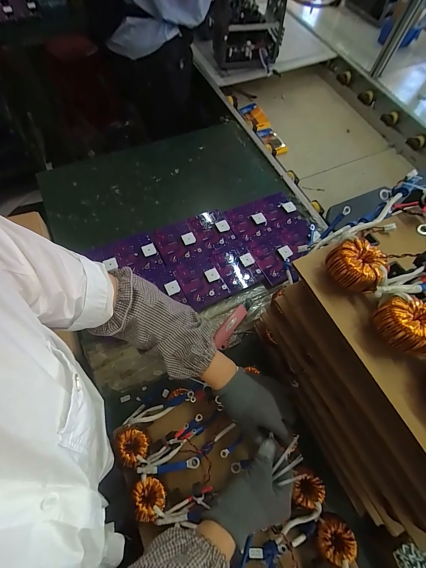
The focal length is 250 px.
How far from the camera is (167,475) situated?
0.396 metres

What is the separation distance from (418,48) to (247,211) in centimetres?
145.8

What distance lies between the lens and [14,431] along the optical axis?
0.519ft

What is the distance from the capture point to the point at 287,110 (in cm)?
111.6

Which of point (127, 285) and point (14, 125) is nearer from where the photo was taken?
point (127, 285)

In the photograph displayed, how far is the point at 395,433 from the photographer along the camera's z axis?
0.959ft

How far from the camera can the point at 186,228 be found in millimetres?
670

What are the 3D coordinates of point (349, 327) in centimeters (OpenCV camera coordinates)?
(16.1, 5.4, 29.3)

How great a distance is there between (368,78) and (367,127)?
0.682ft

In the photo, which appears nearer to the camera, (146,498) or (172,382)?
(146,498)

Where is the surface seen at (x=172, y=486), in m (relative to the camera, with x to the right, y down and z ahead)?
(-0.069, 0.341, 0.384)

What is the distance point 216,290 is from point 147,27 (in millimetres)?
817

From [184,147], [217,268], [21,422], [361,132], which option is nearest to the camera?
[21,422]

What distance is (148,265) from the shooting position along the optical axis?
0.613 metres

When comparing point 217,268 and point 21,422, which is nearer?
point 21,422

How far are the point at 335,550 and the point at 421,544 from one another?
116 millimetres

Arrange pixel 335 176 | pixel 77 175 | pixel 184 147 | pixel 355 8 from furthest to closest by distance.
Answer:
pixel 355 8 > pixel 335 176 > pixel 184 147 > pixel 77 175

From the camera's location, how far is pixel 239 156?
87.7 cm

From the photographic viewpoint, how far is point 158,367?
20.94 inches

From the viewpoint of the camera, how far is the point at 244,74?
1.103 meters

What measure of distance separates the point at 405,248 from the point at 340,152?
33.55 inches

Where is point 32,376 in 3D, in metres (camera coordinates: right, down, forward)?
(-0.146, 0.076, 0.189)

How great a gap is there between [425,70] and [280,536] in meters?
1.852
